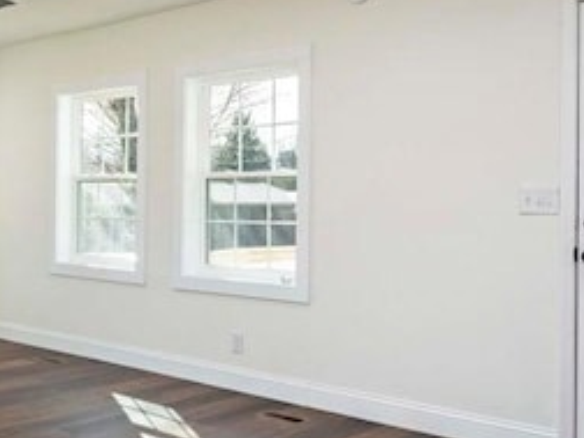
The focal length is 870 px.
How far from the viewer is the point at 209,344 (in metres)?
5.83

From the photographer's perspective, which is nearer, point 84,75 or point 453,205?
point 453,205

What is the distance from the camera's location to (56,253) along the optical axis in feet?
22.3

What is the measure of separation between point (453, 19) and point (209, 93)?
1.90 metres

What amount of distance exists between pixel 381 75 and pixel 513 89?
768 millimetres

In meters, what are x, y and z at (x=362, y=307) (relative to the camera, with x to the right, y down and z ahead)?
(0.38, 0.49, 5.07)

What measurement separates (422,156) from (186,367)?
2234 mm

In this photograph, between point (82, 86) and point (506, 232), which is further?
point (82, 86)

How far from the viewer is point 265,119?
5.66 meters

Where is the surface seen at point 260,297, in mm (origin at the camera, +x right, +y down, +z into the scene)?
(-212, 493, 5532)

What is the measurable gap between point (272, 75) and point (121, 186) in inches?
65.5

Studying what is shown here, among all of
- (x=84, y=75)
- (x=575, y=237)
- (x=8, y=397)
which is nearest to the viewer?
(x=575, y=237)

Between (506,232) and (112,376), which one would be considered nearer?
(506,232)

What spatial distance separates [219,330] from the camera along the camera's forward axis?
18.9 feet

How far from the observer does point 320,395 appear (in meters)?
5.23

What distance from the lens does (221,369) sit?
226 inches

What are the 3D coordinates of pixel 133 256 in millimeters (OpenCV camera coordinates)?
(-1203, 281, 6484)

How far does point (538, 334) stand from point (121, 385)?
260cm

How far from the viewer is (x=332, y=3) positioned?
203 inches

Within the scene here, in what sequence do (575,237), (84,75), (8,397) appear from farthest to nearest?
(84,75) → (8,397) → (575,237)

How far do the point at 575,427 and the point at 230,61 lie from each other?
291 cm

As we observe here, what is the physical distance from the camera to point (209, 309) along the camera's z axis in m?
5.83

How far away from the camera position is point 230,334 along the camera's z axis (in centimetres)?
570
